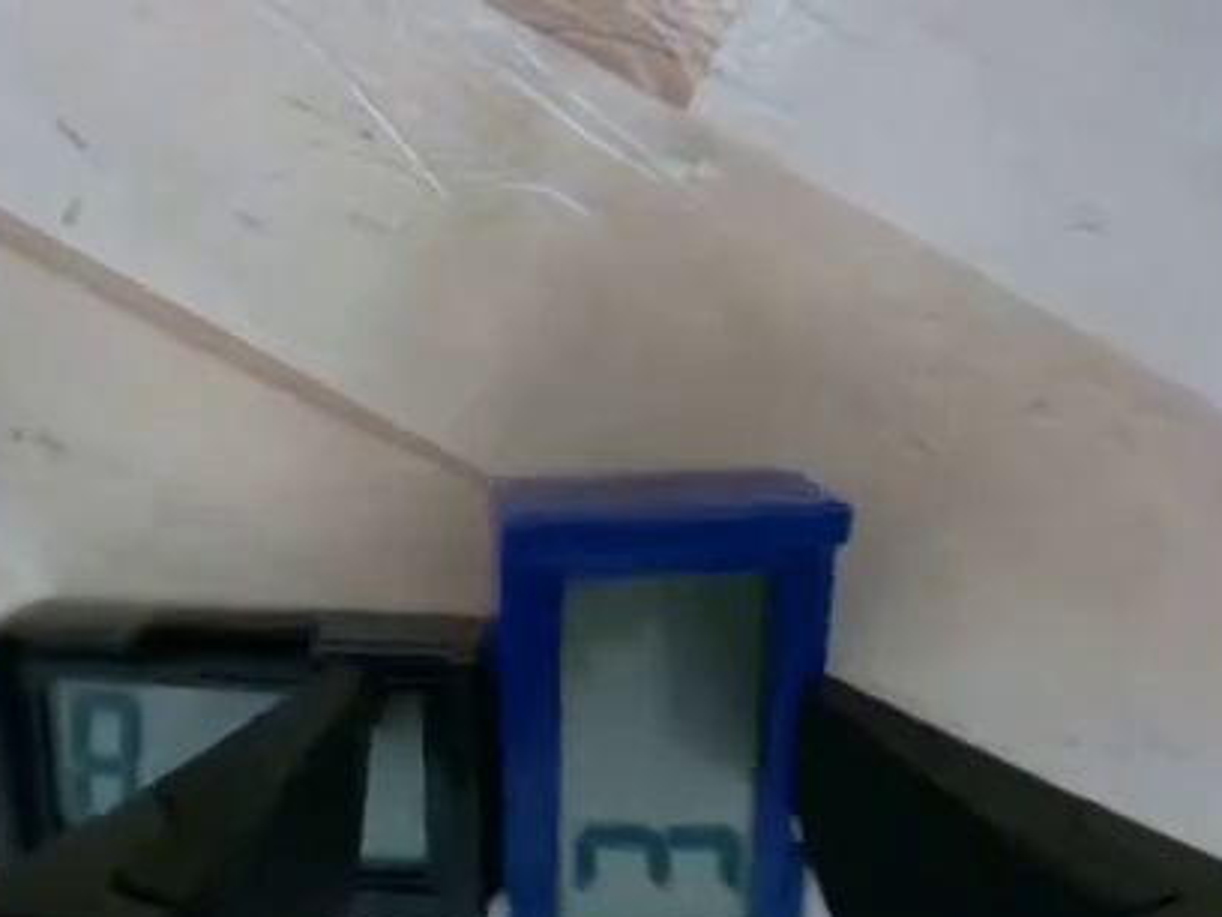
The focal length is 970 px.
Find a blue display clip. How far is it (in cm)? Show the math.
Position in the image: (663, 567)
Endpoints: (504, 755), (795, 751)
Apparent span = sqrt((795 - 504)**2 + (755 - 751)**2) = 291 px
True span ~ 2.9 cm
Distance = focal length * true span / apparent span = 970 * 2.9 / 291 = 9.7 cm
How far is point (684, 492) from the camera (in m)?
0.094
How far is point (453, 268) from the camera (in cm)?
9.9
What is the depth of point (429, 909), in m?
0.110
